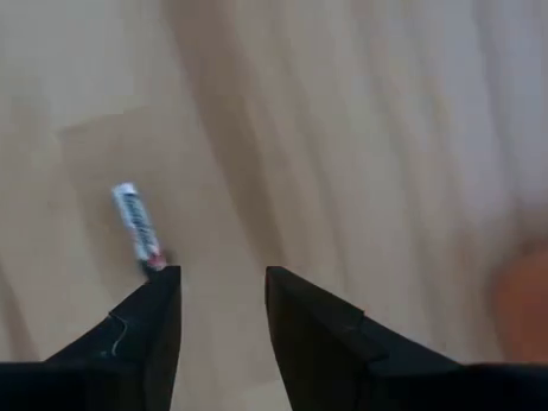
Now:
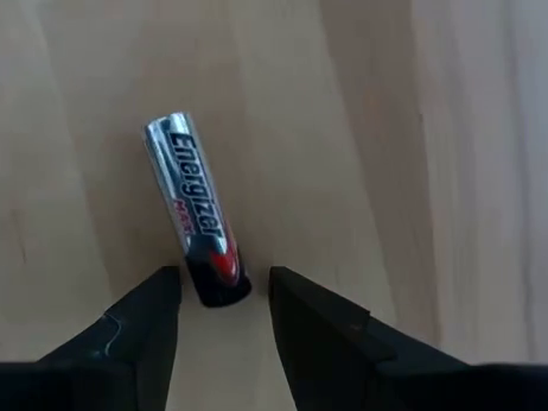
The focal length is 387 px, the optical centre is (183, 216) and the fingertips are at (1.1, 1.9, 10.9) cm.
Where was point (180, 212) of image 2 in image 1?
[133, 233]
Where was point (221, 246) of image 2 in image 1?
[154, 251]
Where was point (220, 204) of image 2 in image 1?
[152, 226]
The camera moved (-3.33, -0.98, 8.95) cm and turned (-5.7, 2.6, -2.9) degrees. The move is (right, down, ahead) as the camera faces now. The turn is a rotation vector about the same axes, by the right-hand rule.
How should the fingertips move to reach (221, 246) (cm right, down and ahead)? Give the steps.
In image 1: (154, 251)
Lens distortion: small
Corrected for the turn = (154, 251) rotated by (5.7, -2.6, 2.9) degrees = (136, 211)
Disparity in x = 136 - 221 = -85 px
Pixels from centre = 136 - 183 = -47 px
Depth = (focal length * move right - pixels from centre * move ahead) / disparity = (387 * (-3.33) - (-47) * 8.95) / (-85) = (-1288.71 - (-420.65)) / (-85) = -868.06 / (-85) = 10.2 cm
Right of the camera = (x - centre x) * depth / focal length = (221 - 183) * 10.2 / 387 = 1.0 cm
Down from the camera = (y - centre y) * depth / focal length = (246 - 216) * 10.2 / 387 = 0.8 cm
Offset = (right, down, depth) - fingertips = (1.0, 0.8, 10.2) - (1.1, 1.9, 10.9) = (-0.1, -1.1, -0.7) cm
Between the fingers? maybe
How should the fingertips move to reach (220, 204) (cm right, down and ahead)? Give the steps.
In image 1: (152, 226)
Lens distortion: small
Corrected for the turn = (152, 226) rotated by (5.7, -2.6, 2.9) degrees = (135, 185)
Disparity in x = 135 - 220 = -85 px
Pixels from centre = 135 - 183 = -48 px
Depth = (focal length * move right - pixels from centre * move ahead) / disparity = (387 * (-3.33) - (-48) * 8.95) / (-85) = (-1288.71 - (-429.6)) / (-85) = -859.11 / (-85) = 10.1 cm
Right of the camera = (x - centre x) * depth / focal length = (220 - 183) * 10.1 / 387 = 1.0 cm
Down from the camera = (y - centre y) * depth / focal length = (204 - 216) * 10.1 / 387 = -0.3 cm
Offset = (right, down, depth) - fingertips = (1.0, -0.3, 10.1) - (1.1, 1.9, 10.9) = (-0.1, -2.2, -0.8) cm
Between the fingers? no
